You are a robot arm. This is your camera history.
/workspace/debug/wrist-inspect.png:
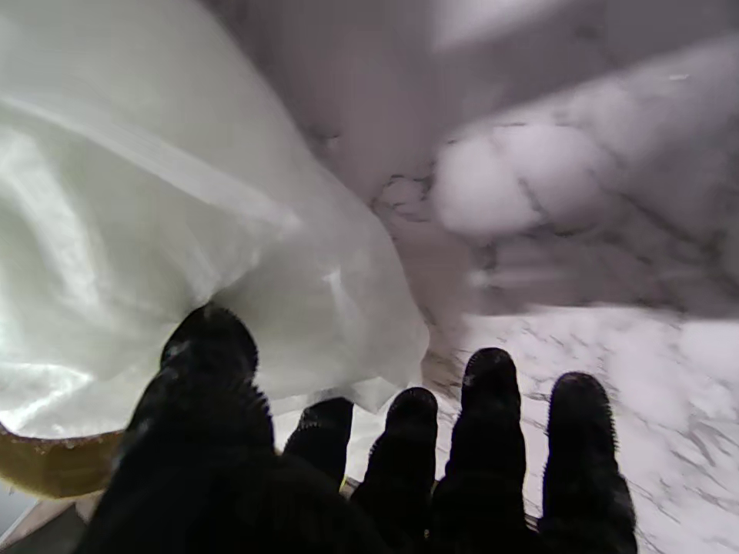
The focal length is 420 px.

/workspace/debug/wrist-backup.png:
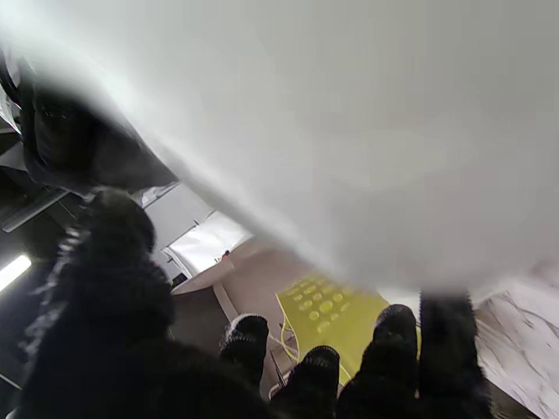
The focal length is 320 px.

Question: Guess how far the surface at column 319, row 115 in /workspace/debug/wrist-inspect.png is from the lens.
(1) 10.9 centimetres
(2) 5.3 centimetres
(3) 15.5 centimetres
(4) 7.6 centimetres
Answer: 3

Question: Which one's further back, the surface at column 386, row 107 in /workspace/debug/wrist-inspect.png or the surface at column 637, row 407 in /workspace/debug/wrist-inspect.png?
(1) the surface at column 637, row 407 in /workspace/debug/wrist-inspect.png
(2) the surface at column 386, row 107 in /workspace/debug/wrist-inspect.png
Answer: 1

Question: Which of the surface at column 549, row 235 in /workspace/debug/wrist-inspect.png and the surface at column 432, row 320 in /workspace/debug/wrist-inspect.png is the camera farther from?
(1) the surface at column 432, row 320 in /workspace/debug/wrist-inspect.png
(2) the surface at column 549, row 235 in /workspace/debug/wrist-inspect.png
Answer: 1

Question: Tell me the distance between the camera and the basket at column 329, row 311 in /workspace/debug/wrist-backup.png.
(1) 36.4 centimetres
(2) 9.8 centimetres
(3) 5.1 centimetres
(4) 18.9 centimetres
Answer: 1

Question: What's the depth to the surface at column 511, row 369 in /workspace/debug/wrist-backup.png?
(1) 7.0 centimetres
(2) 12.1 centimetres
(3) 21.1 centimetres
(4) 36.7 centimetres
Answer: 4

